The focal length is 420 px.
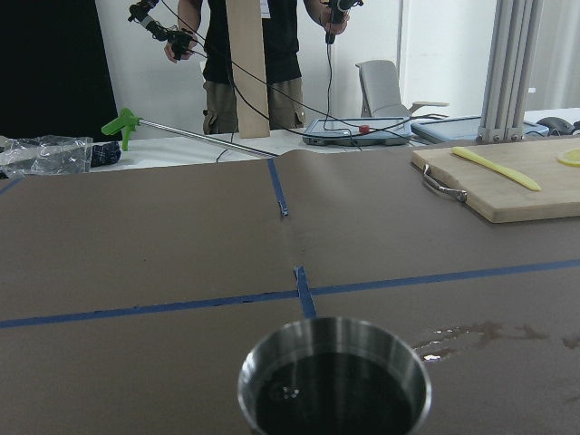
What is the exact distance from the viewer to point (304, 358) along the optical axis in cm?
13.0

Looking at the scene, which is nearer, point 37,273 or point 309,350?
point 309,350

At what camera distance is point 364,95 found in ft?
6.895

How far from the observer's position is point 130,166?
108.3cm

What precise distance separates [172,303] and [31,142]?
2.648 ft

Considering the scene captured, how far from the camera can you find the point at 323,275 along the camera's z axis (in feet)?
1.207

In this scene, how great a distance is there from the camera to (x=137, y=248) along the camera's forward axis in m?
0.435

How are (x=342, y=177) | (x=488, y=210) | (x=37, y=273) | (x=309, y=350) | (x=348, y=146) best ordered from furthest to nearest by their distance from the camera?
(x=348, y=146)
(x=342, y=177)
(x=488, y=210)
(x=37, y=273)
(x=309, y=350)

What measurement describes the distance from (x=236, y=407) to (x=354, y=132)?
994 mm

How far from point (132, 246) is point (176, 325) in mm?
152

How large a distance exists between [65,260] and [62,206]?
170 millimetres

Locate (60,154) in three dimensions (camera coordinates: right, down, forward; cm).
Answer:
(-51.3, -14.6, 93.8)

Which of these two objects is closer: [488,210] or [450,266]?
[450,266]

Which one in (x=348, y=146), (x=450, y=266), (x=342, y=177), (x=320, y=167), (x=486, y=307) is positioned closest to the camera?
(x=486, y=307)

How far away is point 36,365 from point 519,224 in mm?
450

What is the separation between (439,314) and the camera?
0.312 m

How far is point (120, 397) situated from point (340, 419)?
176 millimetres

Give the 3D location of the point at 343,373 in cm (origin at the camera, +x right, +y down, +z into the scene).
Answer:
(1.7, 4.8, 13.1)

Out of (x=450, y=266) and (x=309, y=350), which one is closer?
(x=309, y=350)

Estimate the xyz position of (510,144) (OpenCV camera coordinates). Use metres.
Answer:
(0.341, -0.117, 0.651)

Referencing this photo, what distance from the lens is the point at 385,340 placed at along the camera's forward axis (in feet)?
0.412

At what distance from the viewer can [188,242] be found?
1.449ft

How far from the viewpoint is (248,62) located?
3.969 feet
